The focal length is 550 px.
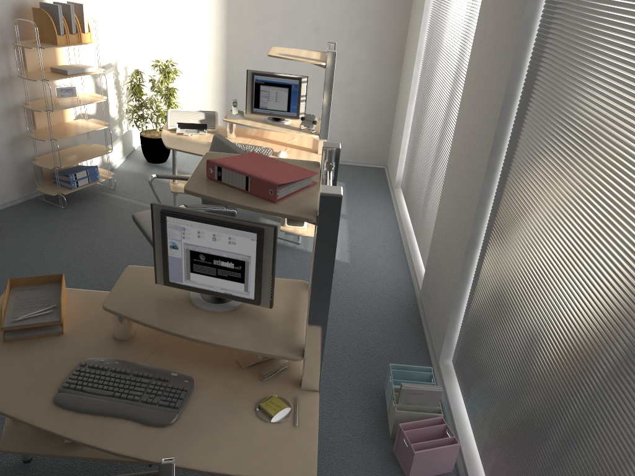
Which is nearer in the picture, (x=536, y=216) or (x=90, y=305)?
(x=536, y=216)

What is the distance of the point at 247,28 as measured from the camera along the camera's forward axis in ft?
19.5

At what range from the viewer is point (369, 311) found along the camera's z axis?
3927 mm

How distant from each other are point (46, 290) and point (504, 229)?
84.8 inches

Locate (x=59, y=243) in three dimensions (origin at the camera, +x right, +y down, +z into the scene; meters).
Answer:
(-2.06, 0.05, 4.38)

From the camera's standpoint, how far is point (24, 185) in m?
4.97

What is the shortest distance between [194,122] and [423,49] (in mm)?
2269

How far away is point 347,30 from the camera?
233 inches

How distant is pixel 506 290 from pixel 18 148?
14.0 ft

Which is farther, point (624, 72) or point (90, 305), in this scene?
point (90, 305)

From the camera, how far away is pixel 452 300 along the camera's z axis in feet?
10.6

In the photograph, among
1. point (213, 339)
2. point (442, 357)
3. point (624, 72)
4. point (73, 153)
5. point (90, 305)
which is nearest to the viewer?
point (624, 72)

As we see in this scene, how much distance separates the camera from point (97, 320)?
2.41 metres

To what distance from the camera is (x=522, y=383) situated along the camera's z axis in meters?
2.31

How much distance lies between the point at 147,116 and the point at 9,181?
5.10 feet

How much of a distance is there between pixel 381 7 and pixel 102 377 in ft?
16.4

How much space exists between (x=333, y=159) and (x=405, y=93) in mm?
3817

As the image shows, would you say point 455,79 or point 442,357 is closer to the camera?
point 442,357

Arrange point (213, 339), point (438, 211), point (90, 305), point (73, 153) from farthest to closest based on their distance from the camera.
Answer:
point (73, 153) → point (438, 211) → point (90, 305) → point (213, 339)

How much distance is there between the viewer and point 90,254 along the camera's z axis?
4.28 meters

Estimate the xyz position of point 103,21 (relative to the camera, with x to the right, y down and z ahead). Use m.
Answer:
(-2.04, -2.07, 5.25)

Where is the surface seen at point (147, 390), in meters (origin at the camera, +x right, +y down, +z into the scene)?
(-0.63, 0.56, 2.03)

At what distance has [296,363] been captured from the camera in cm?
227
